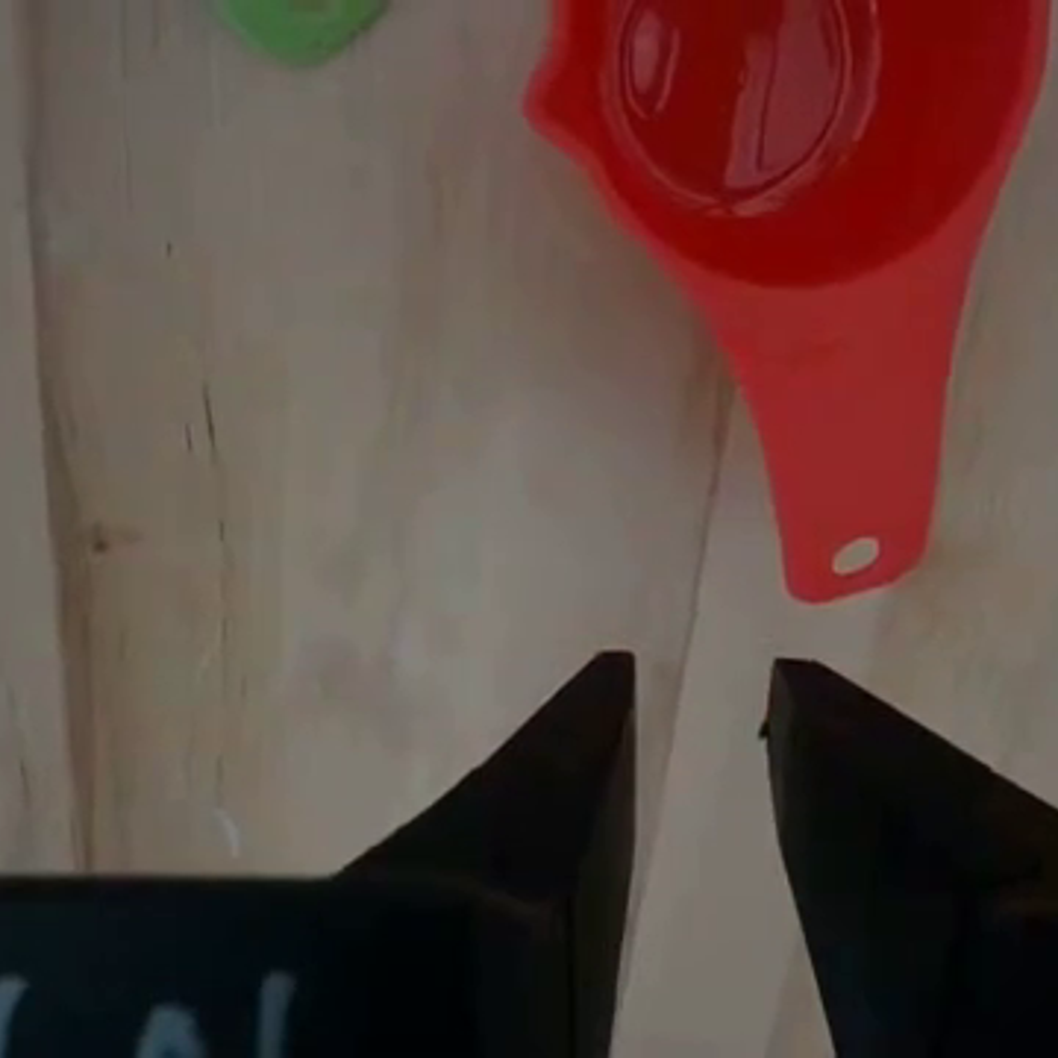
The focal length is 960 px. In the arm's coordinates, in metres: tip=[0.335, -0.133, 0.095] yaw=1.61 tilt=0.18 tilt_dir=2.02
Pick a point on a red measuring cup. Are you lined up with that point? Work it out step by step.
Red measuring cup: at (789, 130)
Going straight down, the gripper lands at: (599, 495)
Error right in the image ≈ 0.037 m
Error up in the image ≈ 0.075 m
Image right, in the arm's axes = (cos(yaw), sin(yaw)) = (cos(1.61), sin(1.61)) = (-0.039, 0.999)
Image up, in the arm's axes = (-sin(yaw), cos(yaw)) = (-0.999, -0.039)
Move = error right · image right + error up · image up = 0.037 · (-0.039, 0.999) + 0.075 · (-0.999, -0.039) = (-0.076, 0.034) m
Target = tip + move = (0.335, -0.133) + (-0.076, 0.034) = (0.259, -0.099) m
Distance to move = √((-0.076)² + 0.034²) = 0.083 m
Lined up (within 0.02 m)? 0.083 ≥ 0.02, so no
